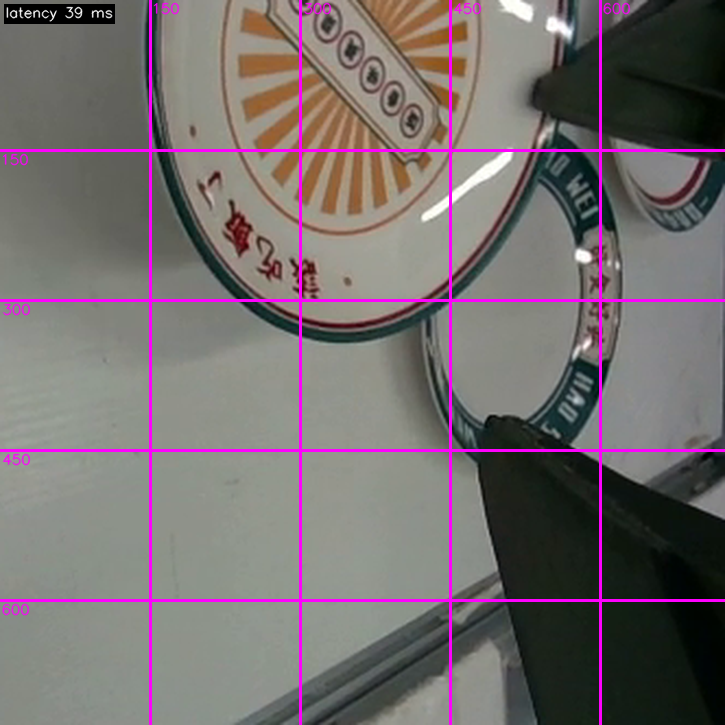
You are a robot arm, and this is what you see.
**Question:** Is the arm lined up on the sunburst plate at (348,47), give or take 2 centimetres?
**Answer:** no

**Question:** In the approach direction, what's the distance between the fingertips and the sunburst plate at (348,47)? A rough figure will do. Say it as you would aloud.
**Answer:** sixteen centimetres

